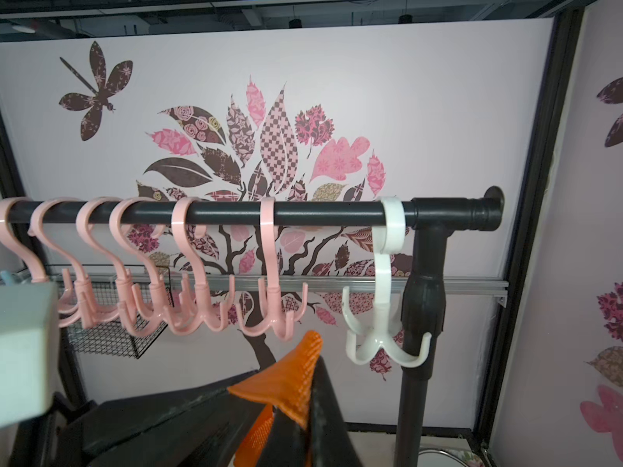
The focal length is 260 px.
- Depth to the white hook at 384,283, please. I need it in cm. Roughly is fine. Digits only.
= 22
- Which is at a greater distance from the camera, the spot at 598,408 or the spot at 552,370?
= spot at 552,370
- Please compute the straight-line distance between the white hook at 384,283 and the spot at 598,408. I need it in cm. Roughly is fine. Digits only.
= 57
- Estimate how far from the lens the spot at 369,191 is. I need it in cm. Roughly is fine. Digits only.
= 62
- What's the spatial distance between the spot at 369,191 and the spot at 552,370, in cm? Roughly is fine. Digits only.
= 52
